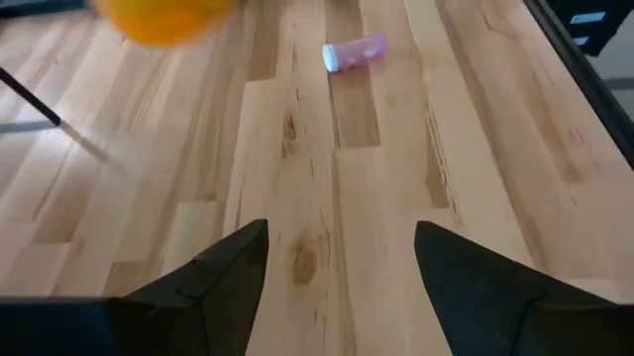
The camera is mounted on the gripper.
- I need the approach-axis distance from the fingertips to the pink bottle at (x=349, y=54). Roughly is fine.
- 25 cm
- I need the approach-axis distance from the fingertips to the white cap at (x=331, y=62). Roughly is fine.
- 24 cm
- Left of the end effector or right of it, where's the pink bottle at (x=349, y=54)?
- right
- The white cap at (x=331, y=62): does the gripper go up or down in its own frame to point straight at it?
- up
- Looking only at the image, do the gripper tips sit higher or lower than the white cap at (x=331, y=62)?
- lower
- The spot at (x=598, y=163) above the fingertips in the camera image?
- yes
